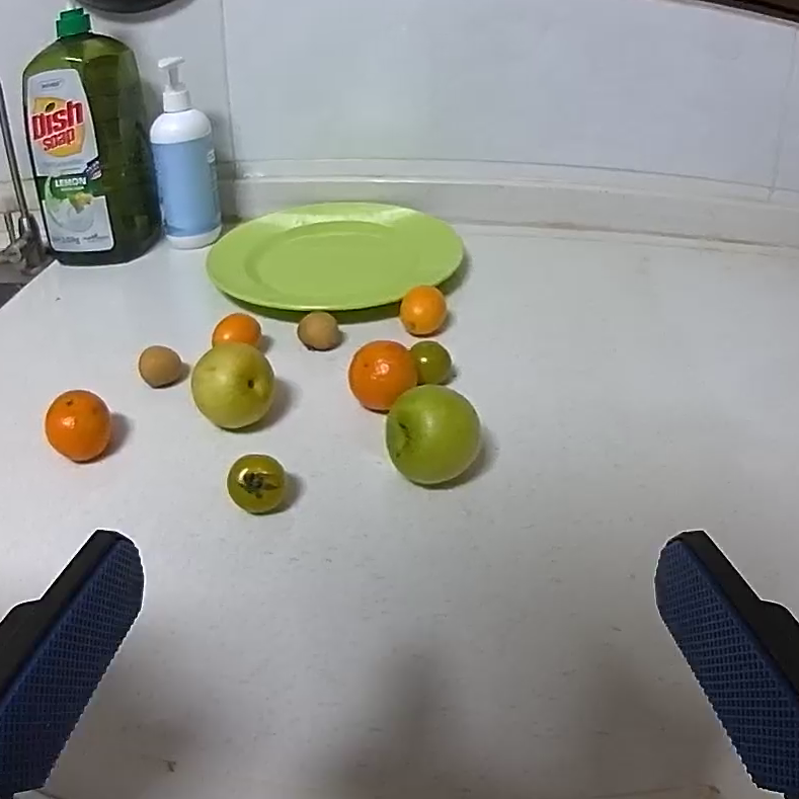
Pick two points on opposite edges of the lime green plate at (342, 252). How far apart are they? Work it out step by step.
True size ≈ 22.0 cm
Edge pixels: (207, 260), (462, 253)
Apparent size = √((462 − 207)² + (260 − 253)²) = 255 px
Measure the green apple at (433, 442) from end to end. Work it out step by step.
True size ≈ 4.9 cm
Edge pixels: (433, 385), (433, 484)
Apparent size = 484 − 385 = 99 px
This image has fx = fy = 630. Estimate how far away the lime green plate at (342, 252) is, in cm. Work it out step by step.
Distance from the camera = focal length × true size ÷ apparent size = 630 × 22.0 ÷ 255 = 54.4 cm
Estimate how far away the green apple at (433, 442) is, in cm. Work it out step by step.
Distance from the camera = focal length × true size ÷ apparent size = 630 × 4.9 ÷ 99 = 31.2 cm
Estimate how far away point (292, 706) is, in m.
0.214
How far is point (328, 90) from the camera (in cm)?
58.3
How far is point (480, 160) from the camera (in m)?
0.610
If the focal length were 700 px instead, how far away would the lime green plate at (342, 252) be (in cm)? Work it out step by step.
Distance from the camera = focal length × true size ÷ apparent size = 700 × 22.0 ÷ 255 = 60.4 cm
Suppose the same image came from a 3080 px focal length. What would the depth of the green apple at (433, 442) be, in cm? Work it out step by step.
Distance from the camera = focal length × true size ÷ apparent size = 3080 × 4.9 ÷ 99 = 152.4 cm
